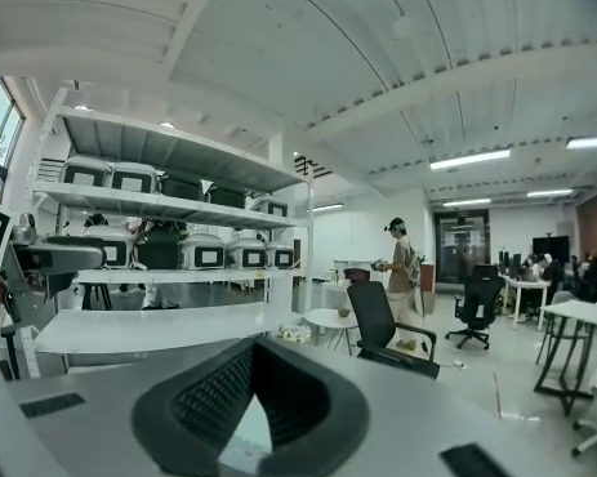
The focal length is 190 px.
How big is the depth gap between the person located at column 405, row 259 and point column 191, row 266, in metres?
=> 1.20 meters
